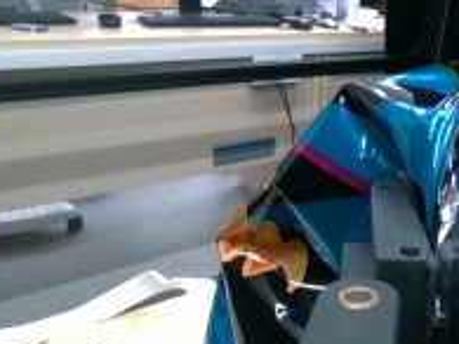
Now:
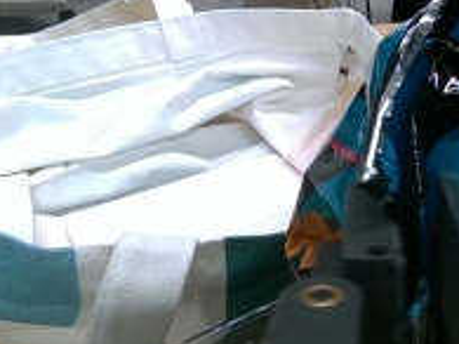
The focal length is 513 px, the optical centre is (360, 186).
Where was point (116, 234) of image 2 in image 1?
out of view
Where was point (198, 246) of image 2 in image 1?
out of view
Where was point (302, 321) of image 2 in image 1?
on the gripper
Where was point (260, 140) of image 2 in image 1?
out of view
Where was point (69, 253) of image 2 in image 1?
out of view
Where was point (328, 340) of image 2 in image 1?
on the gripper
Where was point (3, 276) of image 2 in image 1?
out of view
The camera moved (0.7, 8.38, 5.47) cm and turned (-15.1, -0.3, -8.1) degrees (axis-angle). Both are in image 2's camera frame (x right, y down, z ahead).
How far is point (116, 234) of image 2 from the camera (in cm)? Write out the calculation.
Same point in image 1: out of view, so can't triangulate
Estimated depth ~ 29.2 cm
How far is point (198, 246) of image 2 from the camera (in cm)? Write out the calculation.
Same point in image 1: out of view, so can't triangulate
Estimated depth ~ 17.2 cm
